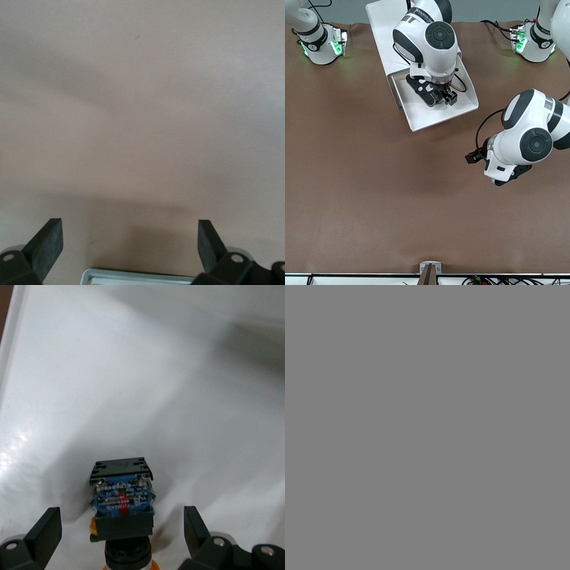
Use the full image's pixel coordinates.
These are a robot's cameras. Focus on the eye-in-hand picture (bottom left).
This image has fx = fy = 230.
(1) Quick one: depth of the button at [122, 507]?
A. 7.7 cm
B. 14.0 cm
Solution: B
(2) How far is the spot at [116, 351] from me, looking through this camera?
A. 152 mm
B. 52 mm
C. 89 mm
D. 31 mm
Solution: A
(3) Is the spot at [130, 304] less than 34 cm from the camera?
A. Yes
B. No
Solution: A
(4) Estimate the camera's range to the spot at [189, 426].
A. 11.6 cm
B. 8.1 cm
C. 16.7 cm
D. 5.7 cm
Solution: C
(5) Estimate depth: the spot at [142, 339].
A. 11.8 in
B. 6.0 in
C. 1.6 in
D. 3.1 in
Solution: B
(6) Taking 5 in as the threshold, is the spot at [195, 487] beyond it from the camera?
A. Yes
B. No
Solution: A
